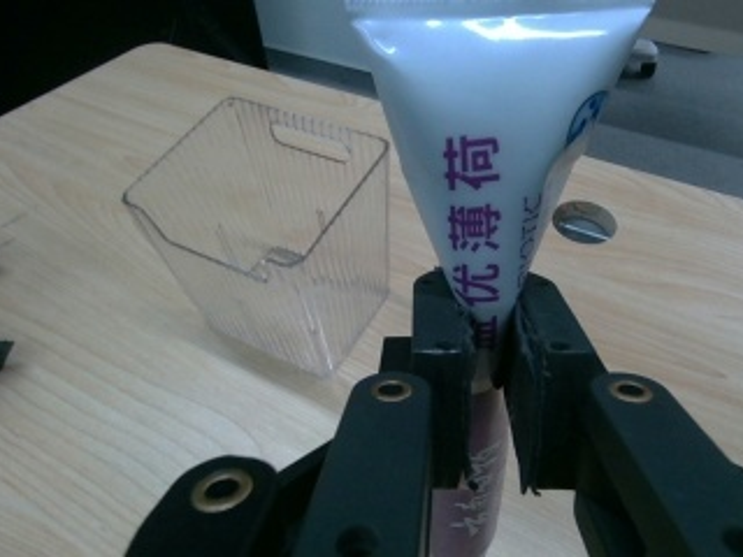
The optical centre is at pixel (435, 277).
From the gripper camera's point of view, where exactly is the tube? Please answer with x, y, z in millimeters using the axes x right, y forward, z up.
(8, 70, 14)

